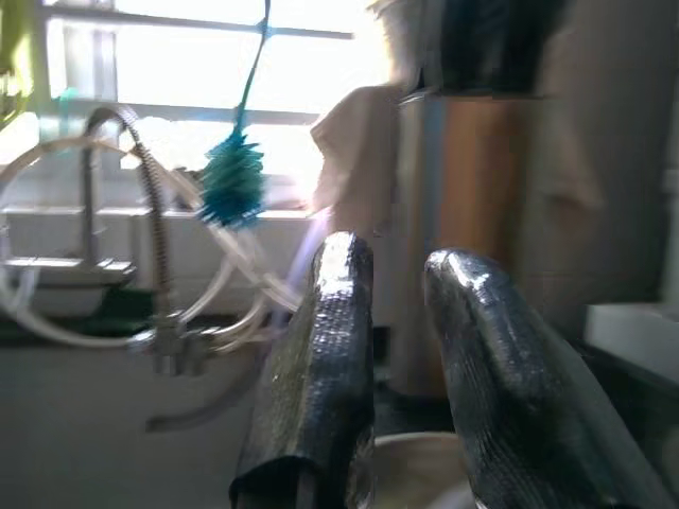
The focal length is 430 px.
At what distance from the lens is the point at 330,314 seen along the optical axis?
0.066m

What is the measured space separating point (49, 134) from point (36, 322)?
0.201 m

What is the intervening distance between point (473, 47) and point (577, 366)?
1.049 feet

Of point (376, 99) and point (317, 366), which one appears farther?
point (376, 99)

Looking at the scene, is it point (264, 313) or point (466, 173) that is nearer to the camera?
point (466, 173)

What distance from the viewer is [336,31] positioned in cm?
55.7

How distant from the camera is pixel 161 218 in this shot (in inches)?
14.11

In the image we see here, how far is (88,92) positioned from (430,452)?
59.1cm

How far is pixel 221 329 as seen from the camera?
0.380m

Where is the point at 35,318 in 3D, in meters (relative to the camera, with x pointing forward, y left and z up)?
(0.440, 0.318, -0.074)

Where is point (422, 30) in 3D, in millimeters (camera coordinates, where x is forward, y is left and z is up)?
(344, -66, 176)

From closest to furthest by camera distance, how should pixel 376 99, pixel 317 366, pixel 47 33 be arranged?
pixel 317 366, pixel 376 99, pixel 47 33

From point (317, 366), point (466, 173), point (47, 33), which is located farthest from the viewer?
point (47, 33)

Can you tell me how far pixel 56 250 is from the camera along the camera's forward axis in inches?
19.15

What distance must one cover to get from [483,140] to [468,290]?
0.876ft

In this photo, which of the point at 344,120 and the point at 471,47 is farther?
the point at 344,120

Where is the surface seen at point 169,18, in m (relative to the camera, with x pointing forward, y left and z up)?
(0.528, 0.215, 0.285)

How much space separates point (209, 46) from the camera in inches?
21.82

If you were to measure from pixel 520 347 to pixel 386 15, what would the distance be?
0.447 meters

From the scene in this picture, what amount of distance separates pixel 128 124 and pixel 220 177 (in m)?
0.105

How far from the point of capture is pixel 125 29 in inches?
20.89

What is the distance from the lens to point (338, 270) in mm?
78

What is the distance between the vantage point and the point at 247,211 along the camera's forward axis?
36.9 centimetres
